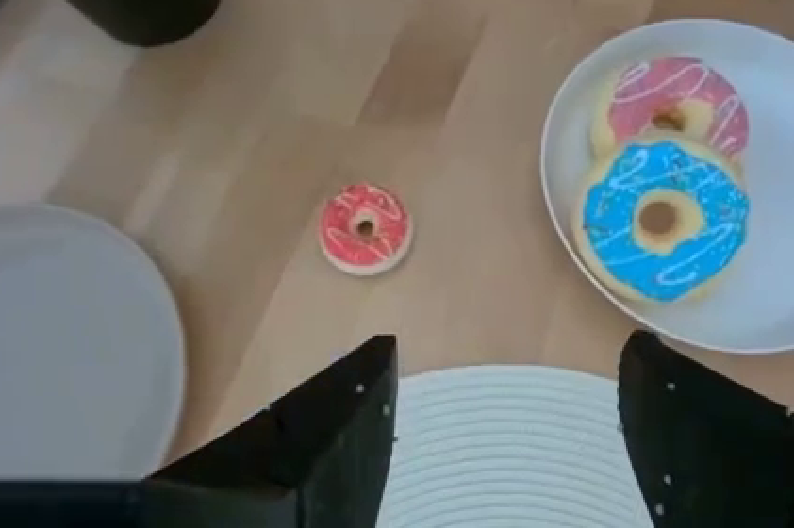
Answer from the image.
Give me the depth of the sprinkled donut at (364, 234). (Unit: millimeters)
=> 323 millimeters
For the fingertips, which is closer: the larger blue donut at (653, 166) or the pink donut at (670, 93)?
=> The larger blue donut
am I lined up on the sprinkled donut at (364, 234) to within 40 millimeters
Write 1 for yes and 0 for no.
=> 0
